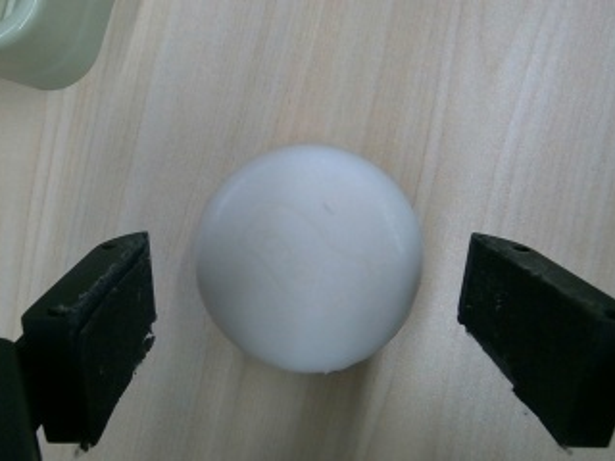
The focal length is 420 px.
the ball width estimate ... 2.4 in
